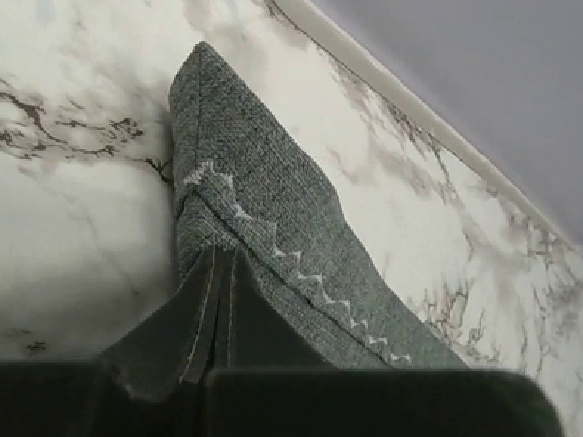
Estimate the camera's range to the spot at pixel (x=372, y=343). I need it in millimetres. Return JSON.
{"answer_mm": 225}
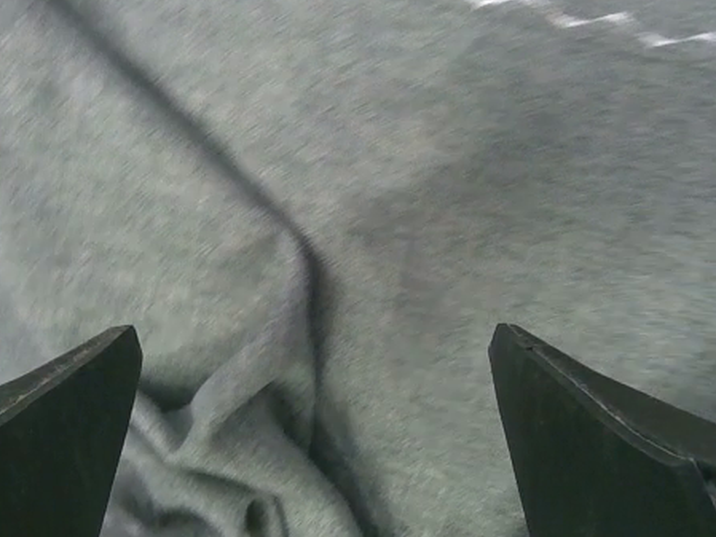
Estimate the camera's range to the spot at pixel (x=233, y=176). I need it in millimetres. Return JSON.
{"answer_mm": 214}
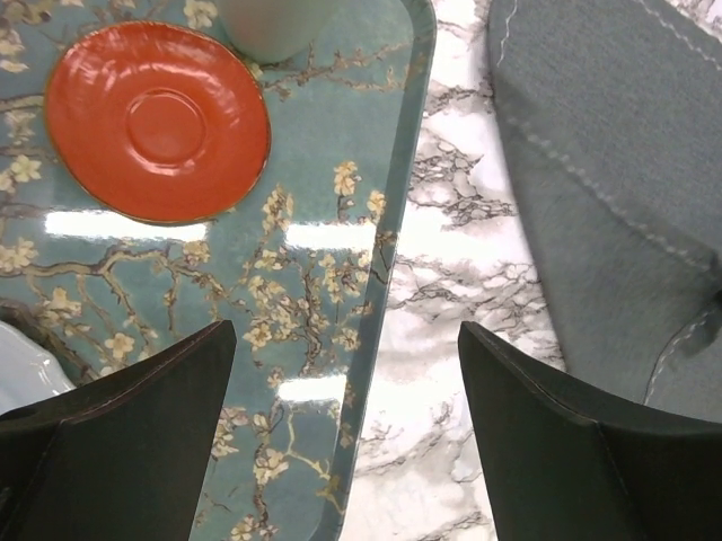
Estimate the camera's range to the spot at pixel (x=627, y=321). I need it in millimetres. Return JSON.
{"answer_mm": 431}
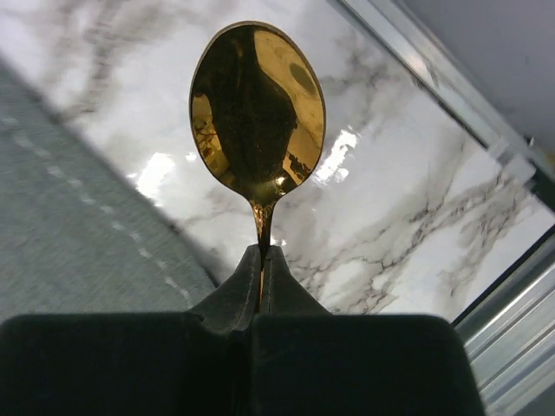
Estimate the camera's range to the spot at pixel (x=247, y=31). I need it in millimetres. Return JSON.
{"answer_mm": 87}
